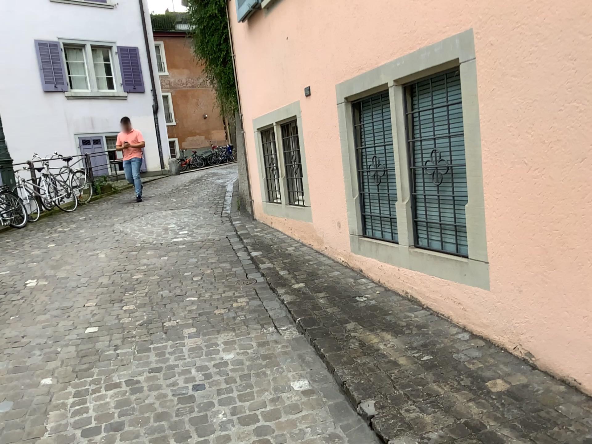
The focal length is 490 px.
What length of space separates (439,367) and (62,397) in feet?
6.42

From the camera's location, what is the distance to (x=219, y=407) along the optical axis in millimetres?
2406

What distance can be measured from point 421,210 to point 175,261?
2.68 meters

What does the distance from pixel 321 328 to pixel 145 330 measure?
121 cm

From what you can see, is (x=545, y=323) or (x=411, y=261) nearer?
(x=545, y=323)

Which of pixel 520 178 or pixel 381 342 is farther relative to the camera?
pixel 381 342

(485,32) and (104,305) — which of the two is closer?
(485,32)

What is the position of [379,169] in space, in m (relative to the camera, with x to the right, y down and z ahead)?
(0.67, -0.41, 3.73)

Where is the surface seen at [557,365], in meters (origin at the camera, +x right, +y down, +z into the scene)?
(1.27, 0.68, 2.33)

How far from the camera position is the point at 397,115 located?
328 cm

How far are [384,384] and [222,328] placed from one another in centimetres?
129

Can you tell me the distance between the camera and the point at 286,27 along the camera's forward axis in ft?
15.7

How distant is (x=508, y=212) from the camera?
2.48 meters

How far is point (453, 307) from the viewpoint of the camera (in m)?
3.03

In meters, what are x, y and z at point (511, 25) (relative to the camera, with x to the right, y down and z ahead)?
(1.02, -0.92, 2.29)

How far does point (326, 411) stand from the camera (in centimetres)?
232

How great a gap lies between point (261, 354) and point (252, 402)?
0.50 metres

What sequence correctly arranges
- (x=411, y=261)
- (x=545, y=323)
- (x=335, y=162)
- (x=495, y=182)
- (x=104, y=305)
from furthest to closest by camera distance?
(x=335, y=162)
(x=104, y=305)
(x=411, y=261)
(x=495, y=182)
(x=545, y=323)

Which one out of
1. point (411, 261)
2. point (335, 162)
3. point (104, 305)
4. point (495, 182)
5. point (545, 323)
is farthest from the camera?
point (335, 162)

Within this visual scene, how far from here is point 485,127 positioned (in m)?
2.51

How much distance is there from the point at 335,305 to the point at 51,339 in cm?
192

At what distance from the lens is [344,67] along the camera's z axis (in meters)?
3.79

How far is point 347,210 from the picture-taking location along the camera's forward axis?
13.5 ft
